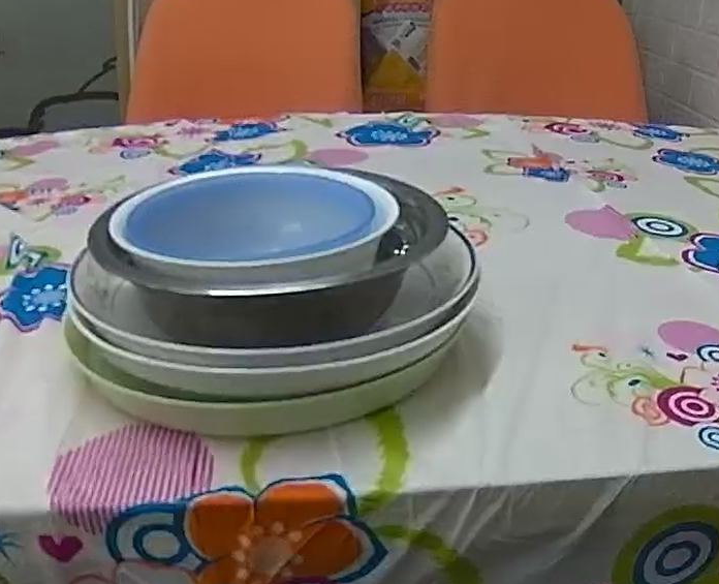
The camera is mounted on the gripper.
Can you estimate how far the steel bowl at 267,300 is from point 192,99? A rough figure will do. Roughly 96 centimeters in a straight line.
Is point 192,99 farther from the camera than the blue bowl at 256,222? yep
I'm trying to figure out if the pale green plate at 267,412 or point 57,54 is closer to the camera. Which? That would be the pale green plate at 267,412.
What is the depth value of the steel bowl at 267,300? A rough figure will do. Around 26 centimeters.
